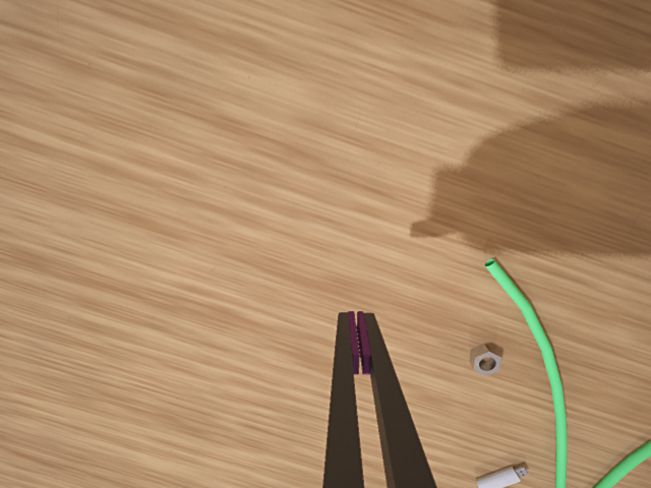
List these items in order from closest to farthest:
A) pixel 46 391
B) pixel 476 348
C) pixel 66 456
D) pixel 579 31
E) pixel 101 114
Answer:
pixel 579 31
pixel 101 114
pixel 476 348
pixel 46 391
pixel 66 456

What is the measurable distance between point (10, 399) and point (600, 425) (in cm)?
42.7

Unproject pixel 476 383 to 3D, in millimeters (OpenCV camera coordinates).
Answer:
(101, 93, 226)

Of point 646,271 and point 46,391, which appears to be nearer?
point 646,271

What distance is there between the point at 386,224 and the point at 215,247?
104 mm

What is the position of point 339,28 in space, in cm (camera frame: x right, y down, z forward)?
(0.7, -10.6, 16.6)

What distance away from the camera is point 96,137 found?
19.1cm

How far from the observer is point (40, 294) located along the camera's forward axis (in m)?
0.226

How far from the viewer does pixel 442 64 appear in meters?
0.168

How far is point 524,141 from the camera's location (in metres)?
0.177

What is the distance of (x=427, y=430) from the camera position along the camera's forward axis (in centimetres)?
24.1

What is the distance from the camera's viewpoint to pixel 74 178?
0.653ft

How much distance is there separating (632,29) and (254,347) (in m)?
0.265

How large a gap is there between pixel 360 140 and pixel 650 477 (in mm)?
313

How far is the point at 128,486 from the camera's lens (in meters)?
0.279

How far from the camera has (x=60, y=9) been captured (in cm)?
17.1

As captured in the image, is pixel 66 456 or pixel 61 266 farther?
pixel 66 456
